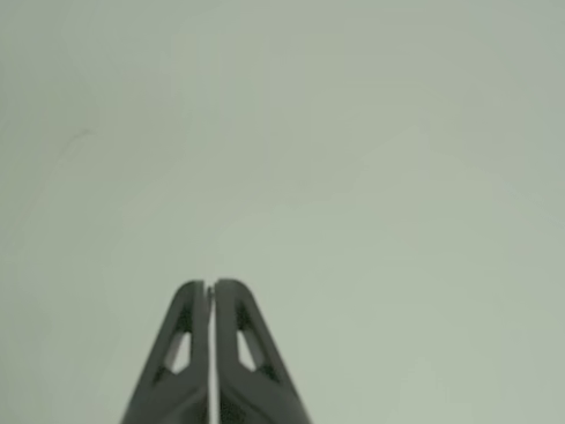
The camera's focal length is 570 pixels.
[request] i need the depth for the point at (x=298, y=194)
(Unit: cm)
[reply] It's about 62.1 cm away.
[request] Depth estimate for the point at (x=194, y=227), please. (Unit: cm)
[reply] Its depth is about 61.9 cm.
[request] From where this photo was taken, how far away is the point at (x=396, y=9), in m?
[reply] It's roughly 0.559 m from the lens.
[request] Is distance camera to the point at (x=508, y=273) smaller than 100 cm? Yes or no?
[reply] yes
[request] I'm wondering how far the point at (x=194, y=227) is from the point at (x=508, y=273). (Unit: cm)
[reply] Approximately 36.6 cm.
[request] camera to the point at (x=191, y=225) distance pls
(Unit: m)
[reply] The depth is 0.619 m.
